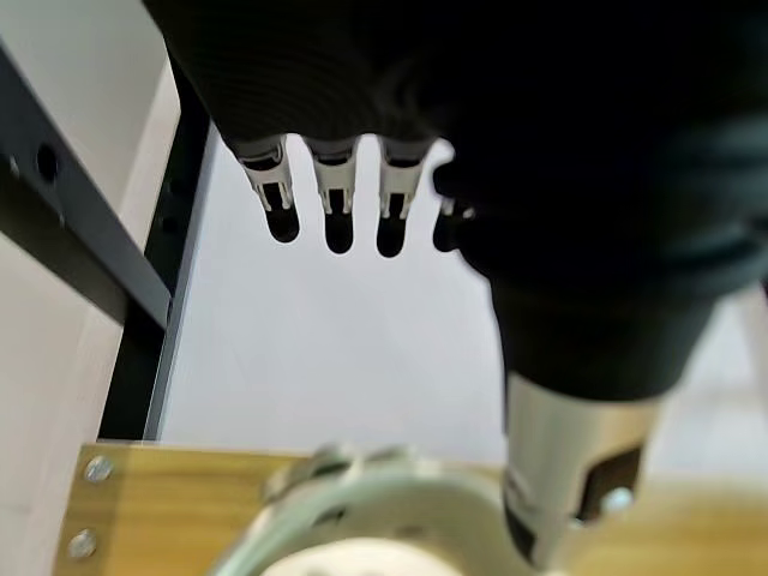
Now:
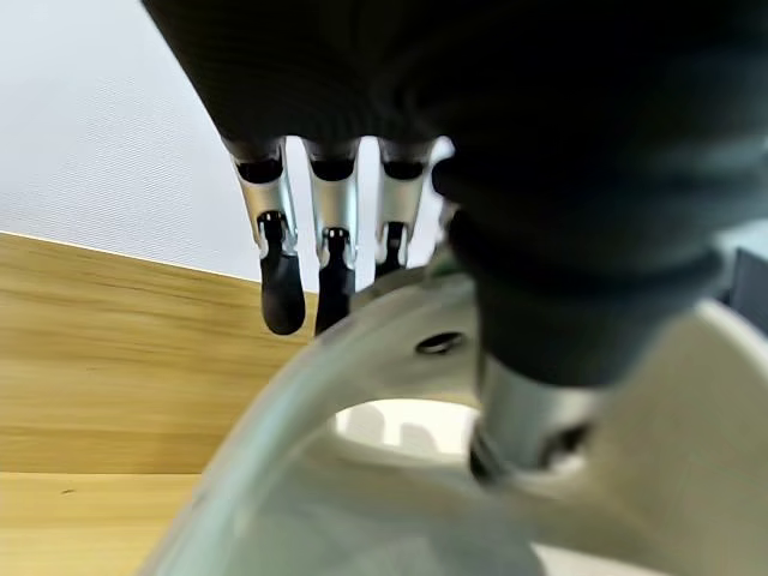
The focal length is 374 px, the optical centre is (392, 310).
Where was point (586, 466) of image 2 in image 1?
out of view
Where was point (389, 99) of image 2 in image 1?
on the gripper
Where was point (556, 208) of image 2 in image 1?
on the gripper
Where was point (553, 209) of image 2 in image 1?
on the gripper
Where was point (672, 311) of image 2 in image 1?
on the gripper
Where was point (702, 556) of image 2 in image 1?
out of view
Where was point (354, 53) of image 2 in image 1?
on the gripper
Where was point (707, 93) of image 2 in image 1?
on the gripper
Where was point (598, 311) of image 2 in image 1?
on the gripper
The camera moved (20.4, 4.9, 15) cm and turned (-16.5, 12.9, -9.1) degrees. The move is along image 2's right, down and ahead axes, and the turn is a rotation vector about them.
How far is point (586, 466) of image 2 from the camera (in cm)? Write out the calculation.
Same point in image 1: out of view, so can't triangulate
Estimated depth: about 12.0 cm
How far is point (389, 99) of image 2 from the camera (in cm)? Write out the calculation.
Same point in image 1: it moves with the camera, so can't triangulate
Estimated depth: about 5.1 cm
